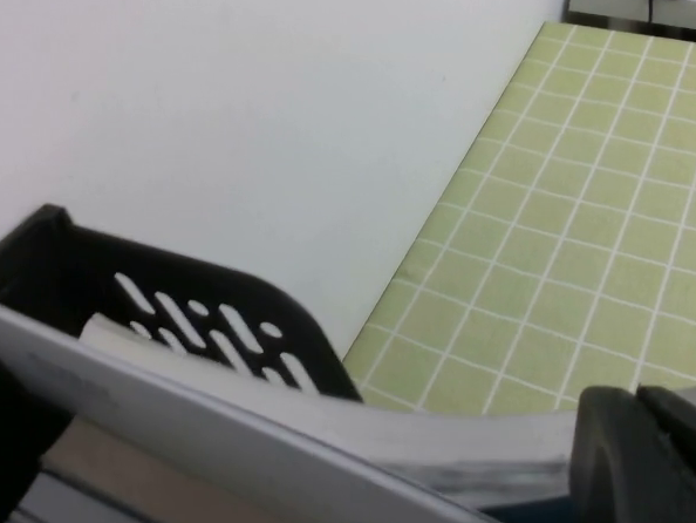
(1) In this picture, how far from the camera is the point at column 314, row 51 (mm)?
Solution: roughly 376 millimeters
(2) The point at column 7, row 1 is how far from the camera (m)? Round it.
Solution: roughly 0.21 meters
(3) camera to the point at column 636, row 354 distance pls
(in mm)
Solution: roughly 504 millimeters
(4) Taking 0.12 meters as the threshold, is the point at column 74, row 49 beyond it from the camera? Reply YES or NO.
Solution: YES
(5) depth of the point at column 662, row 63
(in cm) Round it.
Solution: roughly 77 centimeters
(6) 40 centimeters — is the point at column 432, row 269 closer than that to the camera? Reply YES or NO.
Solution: NO
